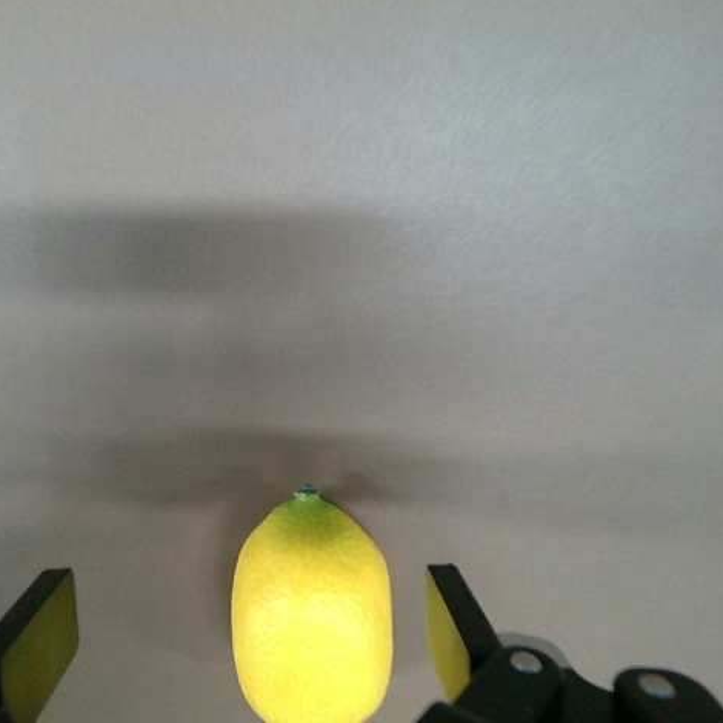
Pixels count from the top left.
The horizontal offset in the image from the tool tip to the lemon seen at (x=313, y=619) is 1.8 cm right.
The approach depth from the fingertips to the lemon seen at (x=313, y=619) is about 2.7 cm.
